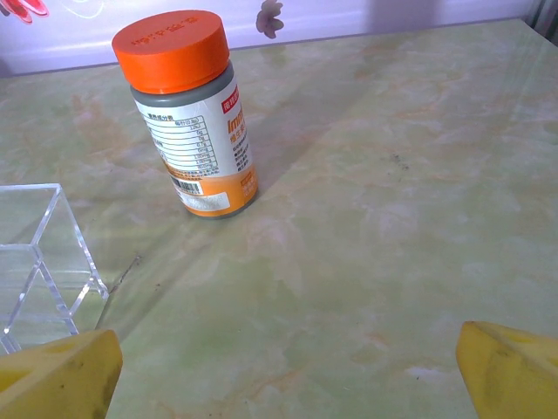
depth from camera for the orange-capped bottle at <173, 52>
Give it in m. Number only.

0.140

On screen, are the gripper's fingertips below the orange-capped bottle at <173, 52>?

yes

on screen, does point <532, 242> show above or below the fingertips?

above

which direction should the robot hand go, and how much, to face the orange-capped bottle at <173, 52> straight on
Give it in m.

left 0.047; up 0.073

